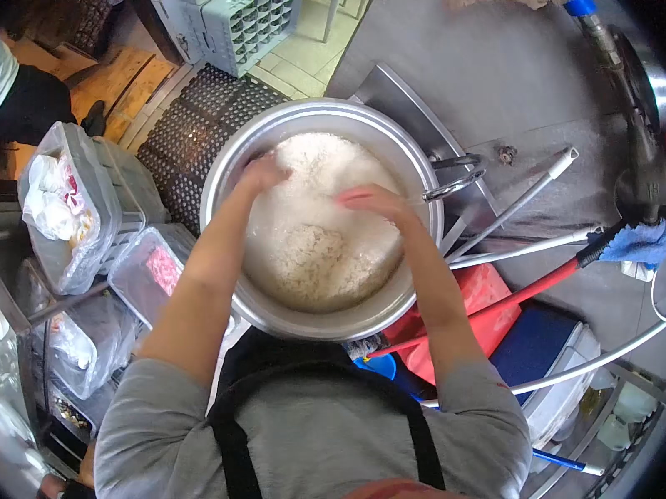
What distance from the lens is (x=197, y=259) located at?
260 millimetres

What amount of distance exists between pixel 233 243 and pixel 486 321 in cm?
89.3

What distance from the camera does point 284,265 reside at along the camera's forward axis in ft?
1.640

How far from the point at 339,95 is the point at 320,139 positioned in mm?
248

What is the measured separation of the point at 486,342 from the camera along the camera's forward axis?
2.751 feet

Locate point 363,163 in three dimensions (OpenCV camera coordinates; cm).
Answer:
(6.9, -19.1, 54.7)

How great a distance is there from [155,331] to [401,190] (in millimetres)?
532

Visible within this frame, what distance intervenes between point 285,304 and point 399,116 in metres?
0.511

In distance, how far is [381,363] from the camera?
1065 mm

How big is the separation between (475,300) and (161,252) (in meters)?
1.263

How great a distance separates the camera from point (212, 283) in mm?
253

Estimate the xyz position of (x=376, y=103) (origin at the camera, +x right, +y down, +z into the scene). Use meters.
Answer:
(0.115, -0.368, 0.560)

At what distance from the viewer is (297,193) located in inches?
19.36

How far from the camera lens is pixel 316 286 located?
20.05 inches

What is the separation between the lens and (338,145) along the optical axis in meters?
0.522

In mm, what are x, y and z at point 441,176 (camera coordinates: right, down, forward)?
(221, -148, 472)

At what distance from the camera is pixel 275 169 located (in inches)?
17.58

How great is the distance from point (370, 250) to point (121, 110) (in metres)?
1.492
